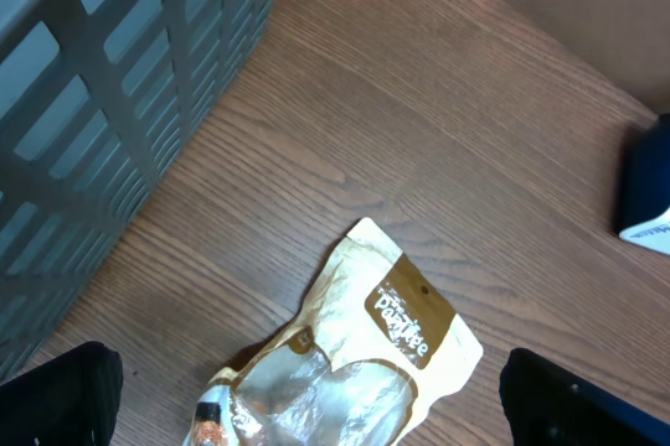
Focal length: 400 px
The gripper needs to line up with the grey basket @ (65,97); what side-to-side move does that take in inches? Tell me briefly.
Roughly 2.6 inches left for the grey basket @ (65,97).
Tell me the sideways distance I'd have to cover to line up with the snack bag @ (376,351). (Unit: inches) Tell me briefly.
About 2.0 inches right.
What is the depth gap between the gripper fingertips and the grey basket @ (65,97), along the approach direction only in inches? Tell me briefly.
1.7 inches or so.
What forward distance along the approach axis separates the fingertips from the snack bag @ (376,351) in inches? Tell me briefly.
6.0 inches in the pointing direction.
